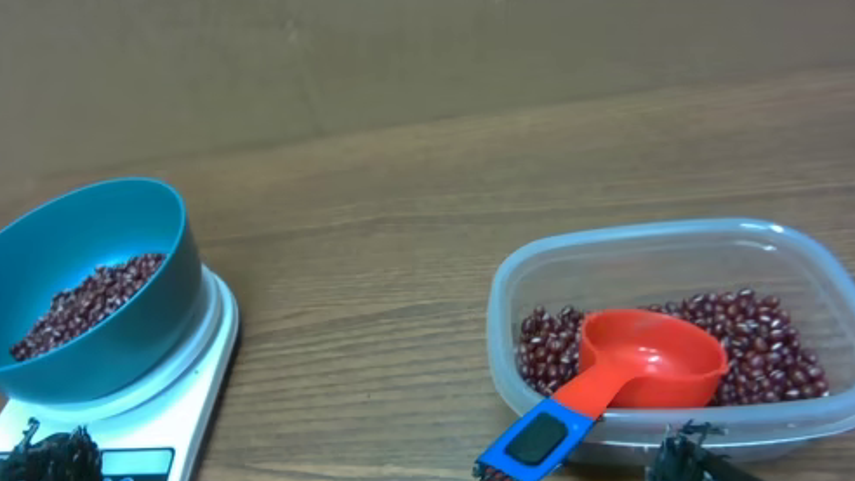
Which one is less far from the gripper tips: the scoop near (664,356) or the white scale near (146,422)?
scoop

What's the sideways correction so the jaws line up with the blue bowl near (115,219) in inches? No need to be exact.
left: 8

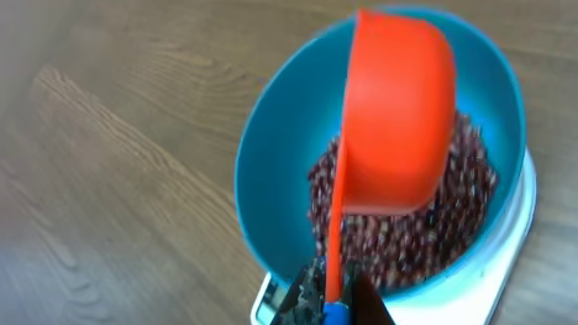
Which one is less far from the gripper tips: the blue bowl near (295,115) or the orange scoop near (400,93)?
orange scoop

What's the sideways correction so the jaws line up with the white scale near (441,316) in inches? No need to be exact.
right: 2

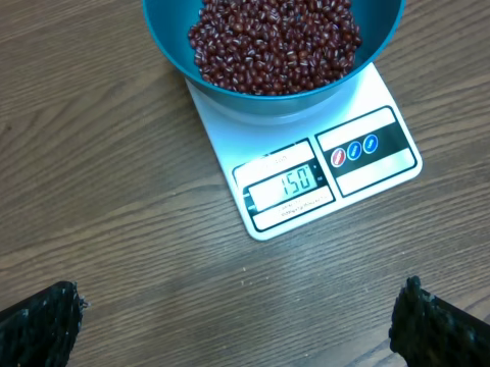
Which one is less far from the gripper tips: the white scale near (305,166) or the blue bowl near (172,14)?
white scale

